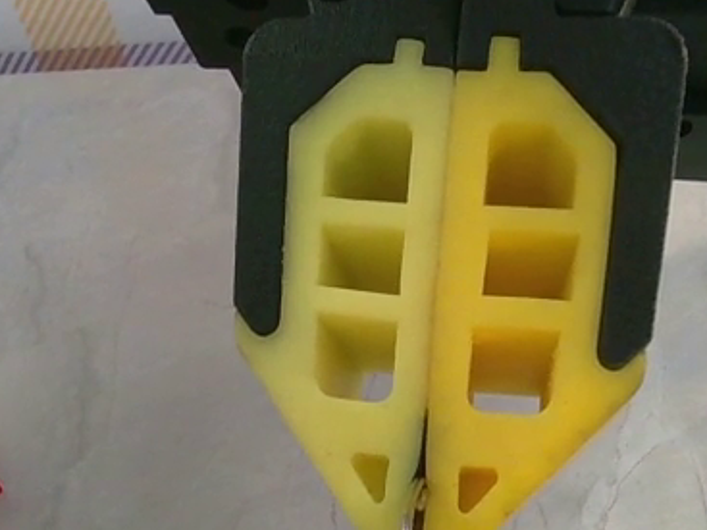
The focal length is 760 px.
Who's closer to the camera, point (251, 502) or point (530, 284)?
Closer: point (530, 284)
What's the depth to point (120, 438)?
It's about 35.4 cm away.
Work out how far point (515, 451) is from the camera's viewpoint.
Estimated at 8.7 cm.
